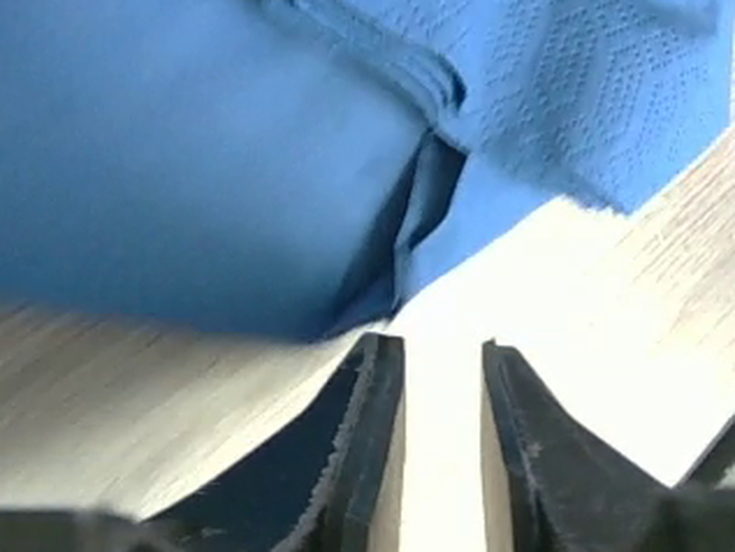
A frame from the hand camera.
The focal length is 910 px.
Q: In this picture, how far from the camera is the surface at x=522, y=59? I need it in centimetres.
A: 15.2 centimeters
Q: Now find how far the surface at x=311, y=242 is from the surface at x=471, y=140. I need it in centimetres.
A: 3.2 centimeters
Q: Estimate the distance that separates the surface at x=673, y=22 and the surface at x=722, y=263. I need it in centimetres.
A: 13.4 centimeters
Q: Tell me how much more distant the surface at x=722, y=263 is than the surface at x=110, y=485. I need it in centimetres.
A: 14.6 centimeters
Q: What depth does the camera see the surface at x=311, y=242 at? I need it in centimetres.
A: 14.4 centimeters
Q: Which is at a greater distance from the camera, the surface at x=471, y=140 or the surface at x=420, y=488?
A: The surface at x=420, y=488
